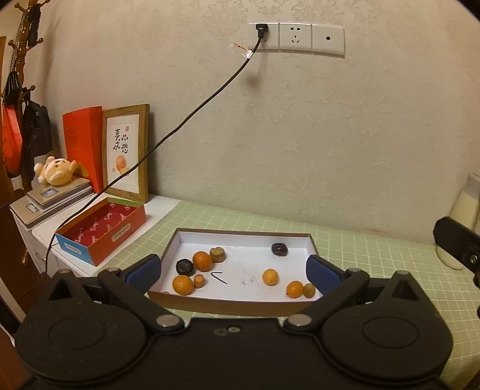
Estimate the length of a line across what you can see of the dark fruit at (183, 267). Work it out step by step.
Actual size ~ 4.0 cm
Edge pixels: (175, 267), (194, 267)
Apparent size = 194 - 175 = 19 px
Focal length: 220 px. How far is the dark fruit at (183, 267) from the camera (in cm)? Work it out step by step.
Distance = focal length * actual size / apparent size = 220 * 4.0 / 19 = 46.3 cm
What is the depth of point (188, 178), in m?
0.757
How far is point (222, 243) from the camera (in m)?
0.544
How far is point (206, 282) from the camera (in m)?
0.436
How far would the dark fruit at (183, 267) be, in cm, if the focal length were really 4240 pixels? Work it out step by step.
Distance = focal length * actual size / apparent size = 4240 * 4.0 / 19 = 892.6 cm
